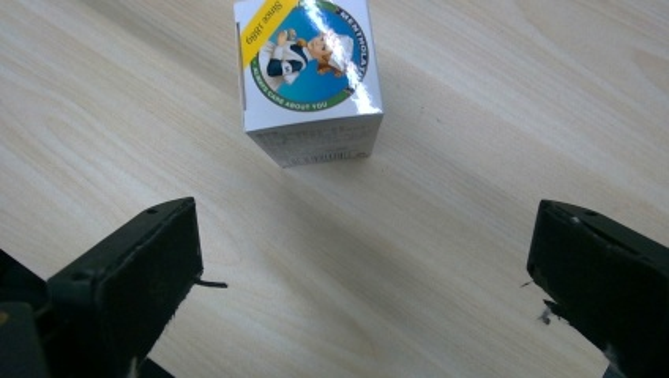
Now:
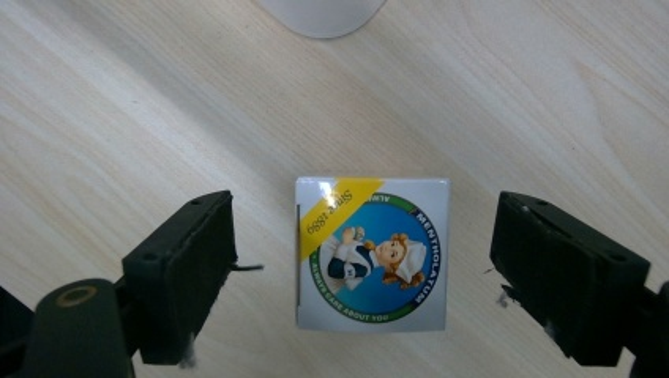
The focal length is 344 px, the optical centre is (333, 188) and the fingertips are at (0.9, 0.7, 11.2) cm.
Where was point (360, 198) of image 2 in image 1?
[288, 6]
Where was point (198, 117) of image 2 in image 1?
[163, 49]
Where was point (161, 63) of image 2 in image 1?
[131, 10]
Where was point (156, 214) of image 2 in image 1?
[132, 142]
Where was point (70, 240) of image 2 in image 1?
[47, 176]
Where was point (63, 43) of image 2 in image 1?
[47, 5]
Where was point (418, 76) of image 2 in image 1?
out of view
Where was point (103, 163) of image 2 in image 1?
[79, 99]
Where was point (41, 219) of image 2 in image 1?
[20, 159]
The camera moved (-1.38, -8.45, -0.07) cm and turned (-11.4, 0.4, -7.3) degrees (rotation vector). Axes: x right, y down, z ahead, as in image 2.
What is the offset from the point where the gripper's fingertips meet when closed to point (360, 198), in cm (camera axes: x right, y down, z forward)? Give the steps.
Same point in image 1: (288, 6)
Lens distortion: small
Corrected for the turn = (288, 6) rotated by (11.4, -0.4, 7.3) degrees = (311, -99)
Disparity in y = -99 - 198 = -297 px
Pixels from centre = -99 - 188 = -287 px
Depth = (focal length · move down - pixels from centre · move ahead) / disparity = (344 · (-8.45) - (-287) · (-0.07)) / (-297) = (-2906.8 - 20.09) / (-297) = -2926.89 / (-297) = 9.9 cm
Right of the camera = (x - centre x) · depth / focal length = (360 - 333) · 9.9 / 344 = 0.8 cm
Down from the camera = (y - centre y) · depth / focal length = (198 - 188) · 9.9 / 344 = 0.3 cm
From the fingertips = (right, down, depth) - fingertips = (0.8, 0.3, 9.9) - (0.9, 0.7, 11.2) = (-0.1, -0.4, -1.3) cm
Between the fingers? yes
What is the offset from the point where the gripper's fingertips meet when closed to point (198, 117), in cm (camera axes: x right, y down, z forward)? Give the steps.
Same point in image 1: (163, 49)
Lens distortion: small
Corrected for the turn = (163, 49) rotated by (11.4, -0.4, 7.3) degrees = (166, -64)
Disparity in y = -64 - 117 = -181 px
Pixels from centre = -64 - 188 = -252 px
Depth = (focal length · move down - pixels from centre · move ahead) / disparity = (344 · (-8.45) - (-252) · (-0.07)) / (-181) = (-2906.8 - 17.64) / (-181) = -2924.44 / (-181) = 16.2 cm
Right of the camera = (x - centre x) · depth / focal length = (198 - 333) · 16.2 / 344 = -6.4 cm
Down from the camera = (y - centre y) · depth / focal length = (117 - 188) · 16.2 / 344 = -3.3 cm
From the fingertips = (right, down, depth) - fingertips = (-6.4, -3.3, 16.2) - (0.9, 0.7, 11.2) = (-7.3, -4.0, 5.0) cm
Between the fingers? no
